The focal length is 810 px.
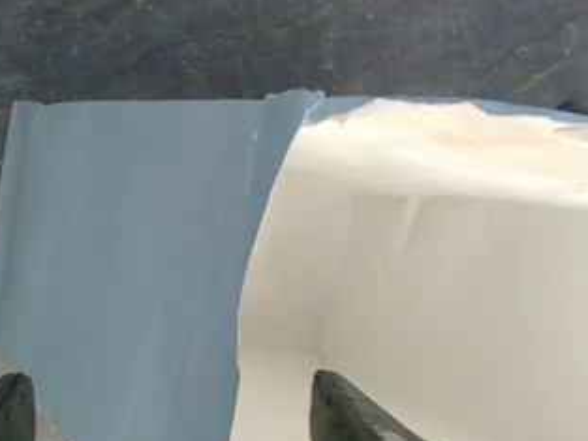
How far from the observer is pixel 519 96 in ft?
1.824

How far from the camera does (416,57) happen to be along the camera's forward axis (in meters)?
0.506

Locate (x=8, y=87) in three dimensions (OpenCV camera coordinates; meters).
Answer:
(-0.135, -0.063, 0.375)

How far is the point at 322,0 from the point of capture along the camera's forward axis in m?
0.465

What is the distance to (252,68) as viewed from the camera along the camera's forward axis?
17.55 inches

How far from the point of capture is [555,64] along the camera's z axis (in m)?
0.570

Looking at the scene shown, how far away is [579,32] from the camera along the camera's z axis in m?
0.578

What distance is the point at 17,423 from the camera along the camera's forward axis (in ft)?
0.402

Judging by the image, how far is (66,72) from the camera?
1.277ft

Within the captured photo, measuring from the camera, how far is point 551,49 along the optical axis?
0.566 m
